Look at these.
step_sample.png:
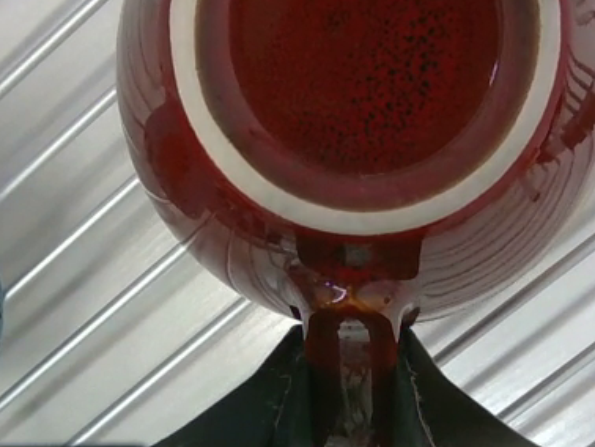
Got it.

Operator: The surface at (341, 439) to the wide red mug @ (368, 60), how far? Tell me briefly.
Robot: About 6.9 cm, straight-line.
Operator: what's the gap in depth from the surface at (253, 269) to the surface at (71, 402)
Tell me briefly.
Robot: That's about 12.0 cm.
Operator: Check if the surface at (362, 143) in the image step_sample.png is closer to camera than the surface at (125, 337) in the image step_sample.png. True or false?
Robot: true
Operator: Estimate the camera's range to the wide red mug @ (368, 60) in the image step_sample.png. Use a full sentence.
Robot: The camera is 10.5 cm from the wide red mug @ (368, 60) in the image step_sample.png.
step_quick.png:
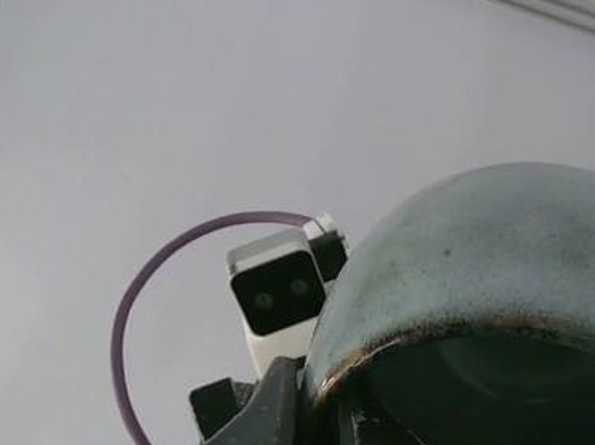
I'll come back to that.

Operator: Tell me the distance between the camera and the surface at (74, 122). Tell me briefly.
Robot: Roughly 86.2 cm from the viewpoint.
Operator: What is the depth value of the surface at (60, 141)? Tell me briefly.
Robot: It's about 85.9 cm away.
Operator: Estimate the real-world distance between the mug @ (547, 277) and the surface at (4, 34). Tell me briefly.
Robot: I'd say 91.9 cm.
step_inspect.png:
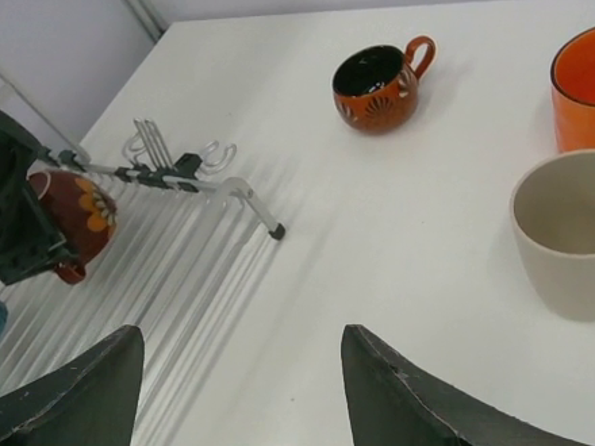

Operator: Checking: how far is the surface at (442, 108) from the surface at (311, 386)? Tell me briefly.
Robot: Around 30.8 cm.
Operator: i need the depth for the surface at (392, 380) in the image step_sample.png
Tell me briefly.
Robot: Somewhere near 10.4 cm.
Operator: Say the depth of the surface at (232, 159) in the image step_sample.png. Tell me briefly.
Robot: 10.1 cm or so.
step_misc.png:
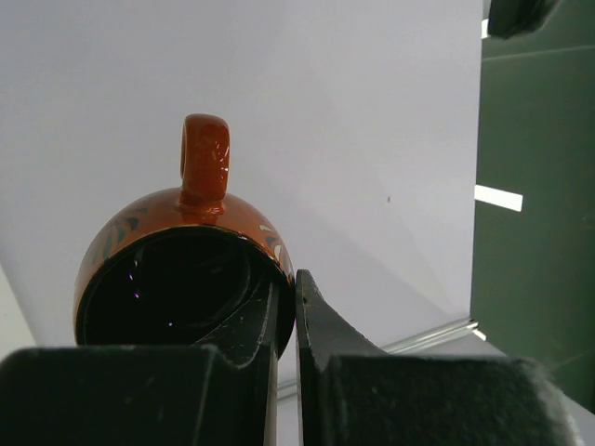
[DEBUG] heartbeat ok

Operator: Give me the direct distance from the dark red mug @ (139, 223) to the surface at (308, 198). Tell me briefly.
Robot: Looks like 60.9 cm.
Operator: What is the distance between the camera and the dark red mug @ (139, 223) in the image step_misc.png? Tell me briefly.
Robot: About 11.6 cm from the camera.
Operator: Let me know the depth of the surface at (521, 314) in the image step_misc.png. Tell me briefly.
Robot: Estimated at 173.8 cm.
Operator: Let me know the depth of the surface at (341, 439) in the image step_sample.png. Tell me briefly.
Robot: It's 11.3 cm away.
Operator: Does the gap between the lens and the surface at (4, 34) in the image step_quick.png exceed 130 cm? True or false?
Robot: false
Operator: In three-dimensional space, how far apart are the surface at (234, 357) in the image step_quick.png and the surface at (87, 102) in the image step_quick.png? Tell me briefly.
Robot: Roughly 39.0 cm in a straight line.
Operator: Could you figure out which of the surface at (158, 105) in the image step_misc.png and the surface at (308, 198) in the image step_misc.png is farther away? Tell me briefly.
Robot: Farther: the surface at (308, 198) in the image step_misc.png
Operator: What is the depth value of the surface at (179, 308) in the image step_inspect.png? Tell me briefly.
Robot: Roughly 53.0 cm from the viewpoint.
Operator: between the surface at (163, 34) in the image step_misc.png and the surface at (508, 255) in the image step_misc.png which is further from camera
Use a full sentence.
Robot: It would be the surface at (508, 255) in the image step_misc.png.
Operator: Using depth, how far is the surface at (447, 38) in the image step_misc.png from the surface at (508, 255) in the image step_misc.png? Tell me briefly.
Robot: roughly 120.5 cm
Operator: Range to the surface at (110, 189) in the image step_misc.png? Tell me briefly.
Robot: Its depth is about 60.0 cm.
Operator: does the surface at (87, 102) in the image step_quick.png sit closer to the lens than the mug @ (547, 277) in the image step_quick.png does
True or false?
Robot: false
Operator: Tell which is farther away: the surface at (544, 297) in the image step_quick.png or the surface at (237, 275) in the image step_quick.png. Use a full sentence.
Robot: The surface at (237, 275) in the image step_quick.png is the more distant one.
